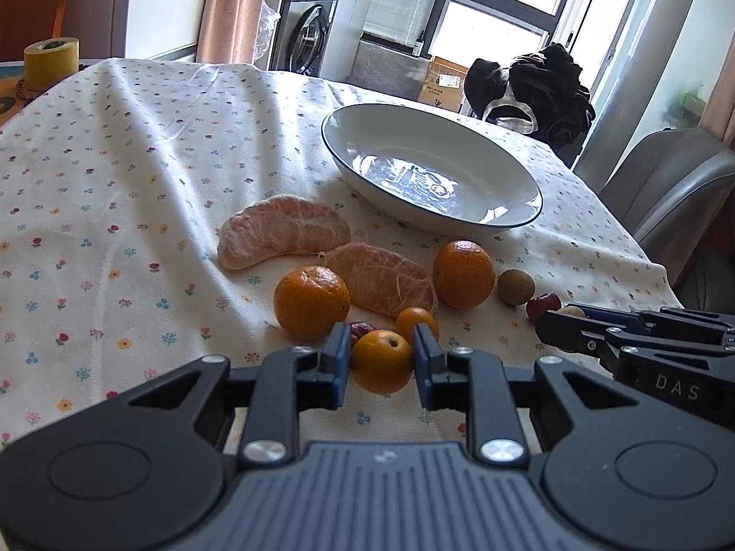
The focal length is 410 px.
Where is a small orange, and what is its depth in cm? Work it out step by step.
Position in the image: (311, 299)
Edge pixels: (281, 326), (339, 277)
Size in the image = sqrt((339 - 281)**2 + (326 - 277)**2) = 76 px
Physical size ~ 3.9 cm
Depth = focal length * physical size / size in the image = 410 * 3.9 / 76 = 21.0 cm
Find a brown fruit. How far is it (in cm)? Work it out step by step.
Position in the image: (516, 287)
Edge pixels: (512, 269), (518, 305)
Size in the image = sqrt((518 - 512)**2 + (305 - 269)**2) = 36 px
Physical size ~ 2.6 cm
Depth = focal length * physical size / size in the image = 410 * 2.6 / 36 = 29.6 cm
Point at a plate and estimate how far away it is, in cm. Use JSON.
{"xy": [416, 164], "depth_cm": 40.0}
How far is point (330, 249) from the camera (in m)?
0.27
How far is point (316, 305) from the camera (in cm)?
19.5
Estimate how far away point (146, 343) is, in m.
0.17
